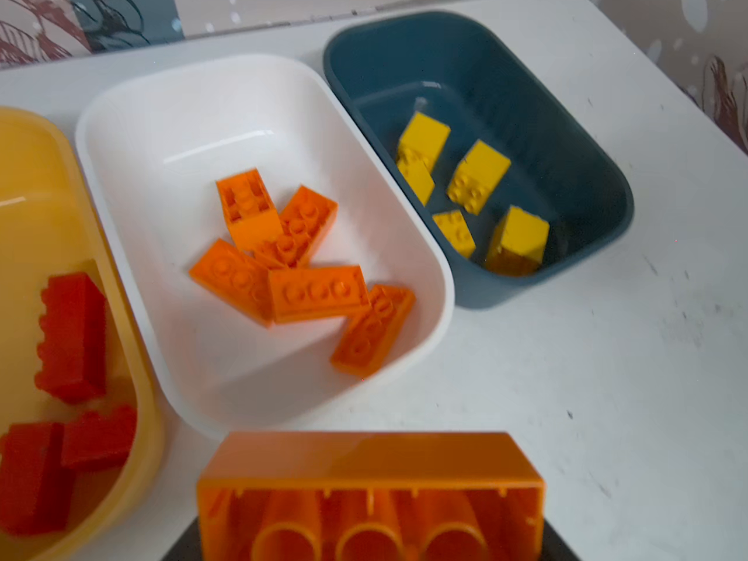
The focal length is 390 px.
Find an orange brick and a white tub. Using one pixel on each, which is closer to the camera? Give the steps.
Orange brick: pixel (312, 294), depth ≈ 25.5 cm
White tub: pixel (195, 124), depth ≈ 30.1 cm
Depths: 25.5 < 30.1
Closer to the camera: orange brick
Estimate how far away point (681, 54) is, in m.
0.516
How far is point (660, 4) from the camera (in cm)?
51.9
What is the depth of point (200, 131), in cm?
30.7
